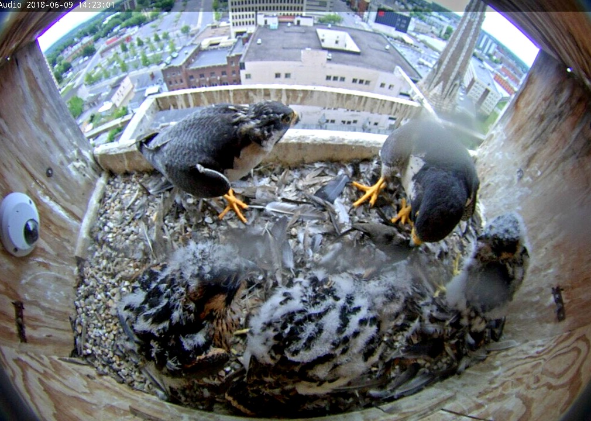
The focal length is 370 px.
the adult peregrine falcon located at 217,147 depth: 33.9 in
